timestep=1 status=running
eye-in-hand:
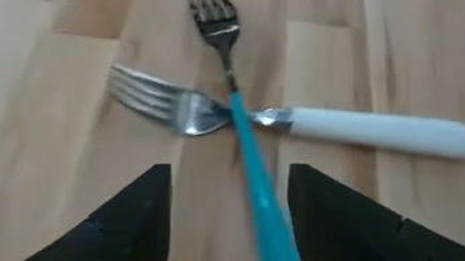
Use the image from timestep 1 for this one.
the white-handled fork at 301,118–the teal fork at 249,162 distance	33 millimetres
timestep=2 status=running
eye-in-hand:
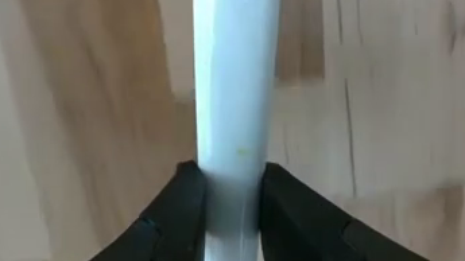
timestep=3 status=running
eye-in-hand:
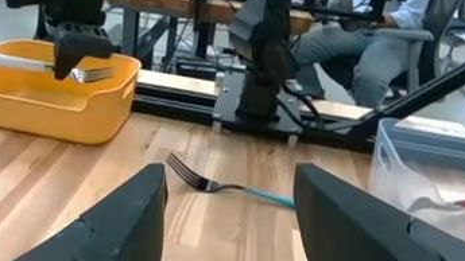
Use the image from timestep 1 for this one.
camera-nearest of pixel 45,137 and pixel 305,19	pixel 45,137
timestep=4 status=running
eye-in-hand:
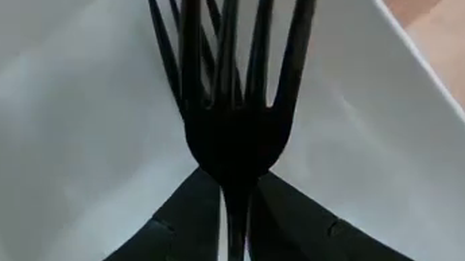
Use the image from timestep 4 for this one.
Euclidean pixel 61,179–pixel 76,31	50 millimetres
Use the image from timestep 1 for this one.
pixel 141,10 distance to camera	240 millimetres
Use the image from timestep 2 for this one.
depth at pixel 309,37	125 millimetres
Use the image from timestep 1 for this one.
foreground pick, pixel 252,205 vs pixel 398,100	pixel 252,205
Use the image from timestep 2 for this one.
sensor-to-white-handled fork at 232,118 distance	94 millimetres
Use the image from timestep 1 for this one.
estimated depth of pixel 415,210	196 millimetres
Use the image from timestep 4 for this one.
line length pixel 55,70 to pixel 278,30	75 millimetres
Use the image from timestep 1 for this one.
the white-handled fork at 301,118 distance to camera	206 millimetres
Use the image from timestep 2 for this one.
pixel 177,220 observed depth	74 millimetres
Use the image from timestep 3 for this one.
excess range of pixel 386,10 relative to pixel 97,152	1143 millimetres
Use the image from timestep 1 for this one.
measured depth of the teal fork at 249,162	194 millimetres
